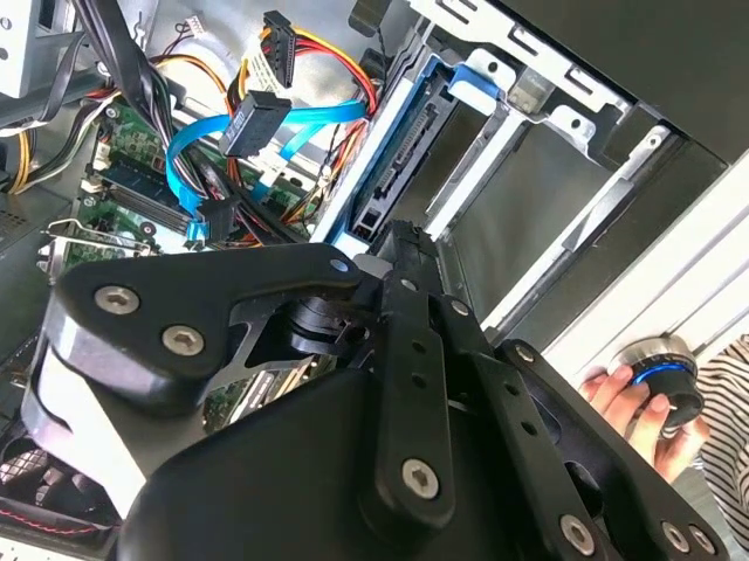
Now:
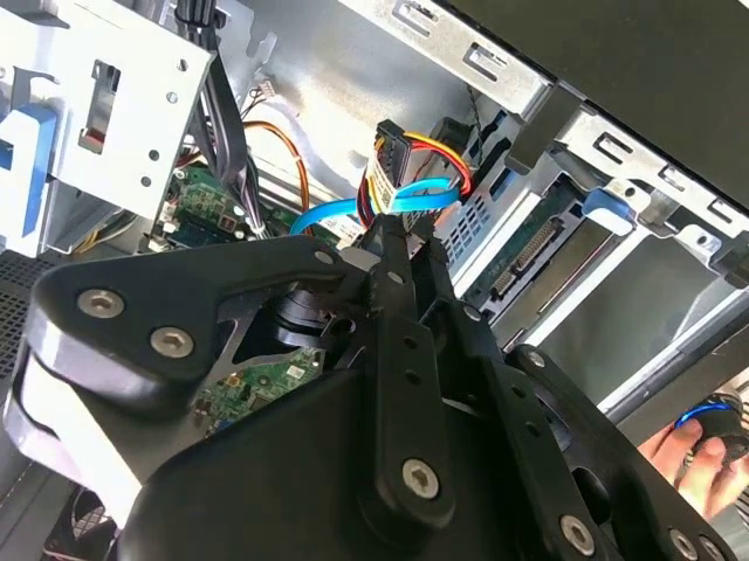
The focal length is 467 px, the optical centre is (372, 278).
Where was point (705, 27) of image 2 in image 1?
out of view
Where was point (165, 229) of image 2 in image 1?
[95, 167]
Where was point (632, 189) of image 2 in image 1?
[494, 64]
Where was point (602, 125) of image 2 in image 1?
out of view
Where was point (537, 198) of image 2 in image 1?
[410, 84]
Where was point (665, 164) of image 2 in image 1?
[513, 23]
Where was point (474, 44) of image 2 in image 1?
out of view
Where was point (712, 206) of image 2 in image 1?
[569, 74]
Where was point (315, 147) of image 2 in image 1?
hidden
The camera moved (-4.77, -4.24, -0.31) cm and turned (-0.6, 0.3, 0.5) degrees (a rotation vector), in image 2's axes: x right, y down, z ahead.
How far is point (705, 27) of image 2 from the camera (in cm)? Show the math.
In image 1: out of view, so can't triangulate
Depth by eye ≈ 11.5 cm
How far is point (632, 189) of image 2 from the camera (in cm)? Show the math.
In image 1: (494, 64)
Lens distortion: small
Without the rotation = (494, 64) rotated by (0.6, -0.3, -0.5) degrees = (490, 57)
Shift in x = 490 - 632 = -142 px
Pixels from centre = 490 - 372 = 118 px
Depth = (focal length · move right - pixels from centre · move ahead) / shift = (467 · (-4.77) - 118 · (-0.31)) / (-142) = (-2227.59 - (-36.58)) / (-142) = -2191.01 / (-142) = 15.4 cm
